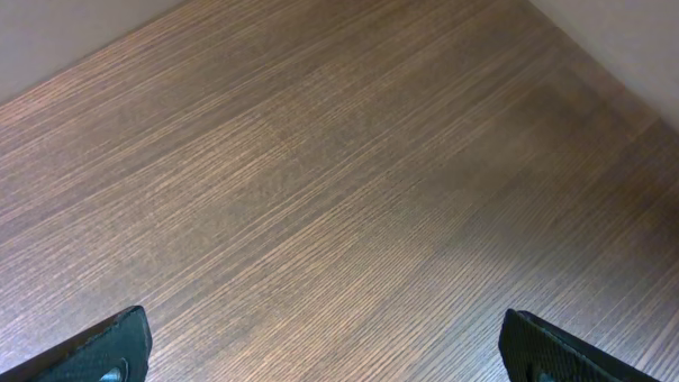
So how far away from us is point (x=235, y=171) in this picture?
315mm.
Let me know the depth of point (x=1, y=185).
291mm.
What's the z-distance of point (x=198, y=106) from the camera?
330mm.
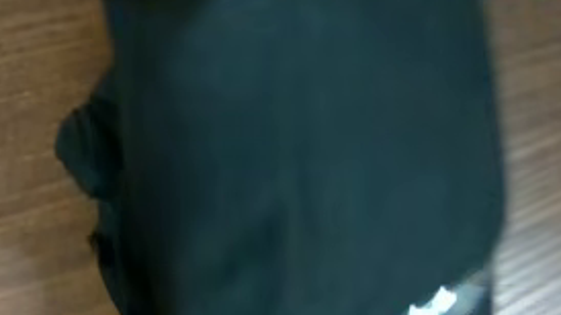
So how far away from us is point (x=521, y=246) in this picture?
289mm.
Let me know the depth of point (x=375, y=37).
135mm.
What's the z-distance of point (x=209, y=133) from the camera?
119mm.
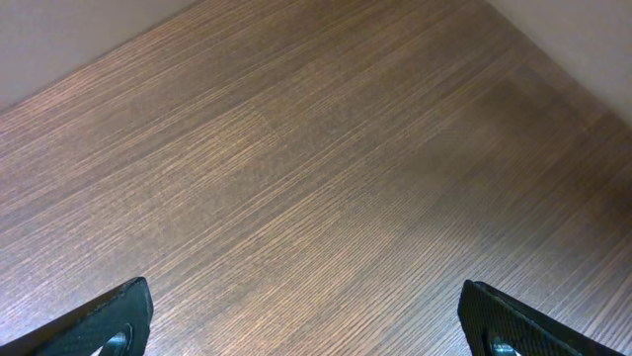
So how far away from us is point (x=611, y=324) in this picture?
295mm.
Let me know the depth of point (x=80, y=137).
311mm.
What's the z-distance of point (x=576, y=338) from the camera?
61mm.
